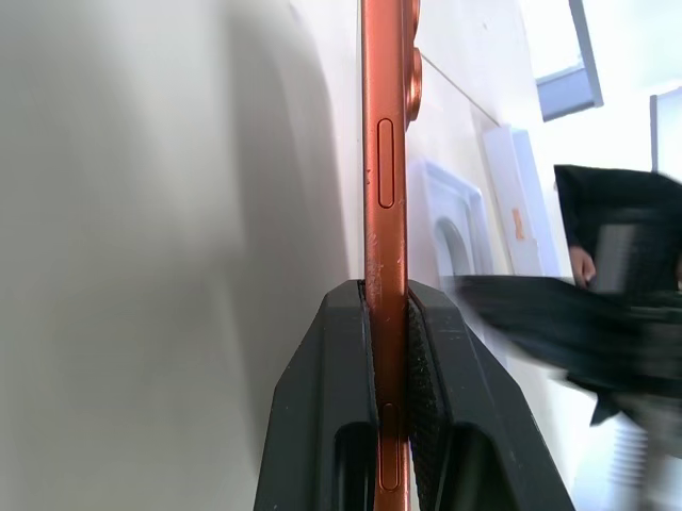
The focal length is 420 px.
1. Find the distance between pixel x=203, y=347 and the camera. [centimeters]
Roughly 9.1 cm
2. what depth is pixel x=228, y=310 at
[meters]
Roughly 0.099 m
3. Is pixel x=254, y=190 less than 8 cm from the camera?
No
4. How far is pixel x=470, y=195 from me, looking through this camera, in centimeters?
Roughly 27.7 cm
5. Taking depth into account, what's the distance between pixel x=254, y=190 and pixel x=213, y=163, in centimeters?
Roughly 1.4 cm
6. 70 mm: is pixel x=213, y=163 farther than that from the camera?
Yes
